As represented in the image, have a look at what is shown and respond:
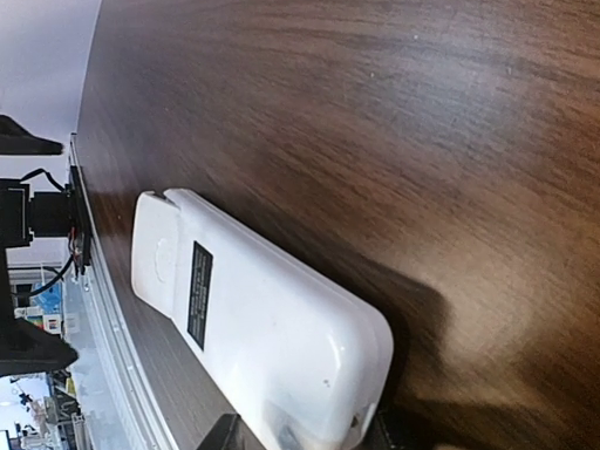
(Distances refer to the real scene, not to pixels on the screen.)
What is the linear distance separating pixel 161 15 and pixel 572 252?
0.878 ft

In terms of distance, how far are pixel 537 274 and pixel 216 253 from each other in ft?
0.300

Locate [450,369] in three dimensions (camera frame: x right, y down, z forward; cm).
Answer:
(3.3, 3.2, 8.0)

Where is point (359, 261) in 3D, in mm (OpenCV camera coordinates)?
(15, 10, 102)

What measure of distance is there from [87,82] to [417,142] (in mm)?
570

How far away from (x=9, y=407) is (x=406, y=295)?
403.7 centimetres

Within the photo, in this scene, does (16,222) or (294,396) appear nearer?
(294,396)

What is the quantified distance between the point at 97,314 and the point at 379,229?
0.394 metres

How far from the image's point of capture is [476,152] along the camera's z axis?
7.5 centimetres

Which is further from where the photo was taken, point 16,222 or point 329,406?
point 16,222

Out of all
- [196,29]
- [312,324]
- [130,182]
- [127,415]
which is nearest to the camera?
[312,324]

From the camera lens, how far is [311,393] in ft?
0.284

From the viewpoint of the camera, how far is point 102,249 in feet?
1.192

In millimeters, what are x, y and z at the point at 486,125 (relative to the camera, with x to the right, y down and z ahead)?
(38, -20, 73)

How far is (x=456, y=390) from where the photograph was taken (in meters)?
0.079

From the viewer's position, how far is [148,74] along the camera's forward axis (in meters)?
0.247

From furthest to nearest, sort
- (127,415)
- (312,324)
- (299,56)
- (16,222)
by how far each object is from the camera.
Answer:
(16,222), (127,415), (299,56), (312,324)

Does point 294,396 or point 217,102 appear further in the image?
point 217,102

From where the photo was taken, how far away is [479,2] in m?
0.071

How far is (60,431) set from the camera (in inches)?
96.93

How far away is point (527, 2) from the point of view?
62 mm

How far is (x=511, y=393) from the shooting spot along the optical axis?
68 mm

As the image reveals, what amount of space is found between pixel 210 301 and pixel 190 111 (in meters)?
0.102
